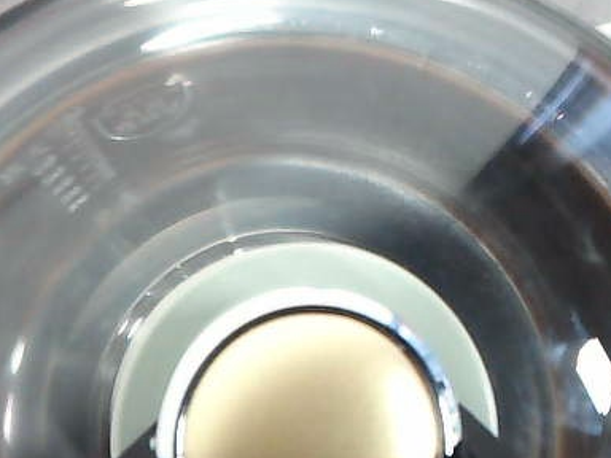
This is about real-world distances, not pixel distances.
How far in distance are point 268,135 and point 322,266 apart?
8.5 centimetres

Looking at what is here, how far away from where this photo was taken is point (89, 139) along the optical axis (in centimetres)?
19.4

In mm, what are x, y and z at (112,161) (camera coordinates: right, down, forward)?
(-54, -19, 204)

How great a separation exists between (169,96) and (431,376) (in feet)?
0.39

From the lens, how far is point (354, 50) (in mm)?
190

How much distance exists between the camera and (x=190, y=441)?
4.11 inches

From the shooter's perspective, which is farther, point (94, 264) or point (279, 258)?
point (94, 264)

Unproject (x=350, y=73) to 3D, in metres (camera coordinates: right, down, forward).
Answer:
(0.012, -0.042, 0.196)

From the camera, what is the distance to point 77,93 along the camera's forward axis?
18.3 cm

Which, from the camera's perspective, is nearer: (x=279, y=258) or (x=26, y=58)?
(x=279, y=258)

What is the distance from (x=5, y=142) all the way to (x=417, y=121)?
0.359 feet

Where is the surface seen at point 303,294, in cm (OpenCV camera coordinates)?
(0.0, 1.0, 11.1)

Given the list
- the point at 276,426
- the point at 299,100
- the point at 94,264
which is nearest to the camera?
the point at 276,426

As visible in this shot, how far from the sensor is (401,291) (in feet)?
0.46

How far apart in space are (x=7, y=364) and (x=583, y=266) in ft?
0.56

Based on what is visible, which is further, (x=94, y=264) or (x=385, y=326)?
(x=94, y=264)

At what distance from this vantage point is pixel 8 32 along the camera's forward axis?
17.6 cm

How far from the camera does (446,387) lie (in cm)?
10.6

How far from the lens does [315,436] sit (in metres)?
0.10

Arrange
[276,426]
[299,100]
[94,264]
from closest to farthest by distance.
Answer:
[276,426] → [299,100] → [94,264]

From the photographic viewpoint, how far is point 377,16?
0.610ft

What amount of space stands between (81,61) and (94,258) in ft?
0.23
